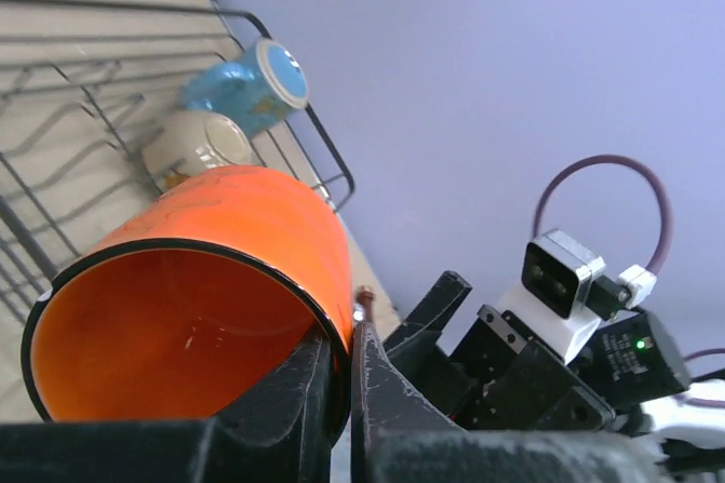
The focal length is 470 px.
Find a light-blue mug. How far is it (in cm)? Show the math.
Location: (253, 88)
Opposite edges: (227, 63), (265, 130)
Size in pixels = sqrt((265 - 227)^2 + (130 - 63)^2) = 77 px
True size ≈ 8.1 cm
Distance = focal length * true size / size in pixels = 470 * 8.1 / 77 = 49.4 cm
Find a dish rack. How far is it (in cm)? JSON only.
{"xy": [47, 76], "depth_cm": 43.5}
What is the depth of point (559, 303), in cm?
28.8
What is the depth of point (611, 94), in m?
0.653
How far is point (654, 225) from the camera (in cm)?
69.4
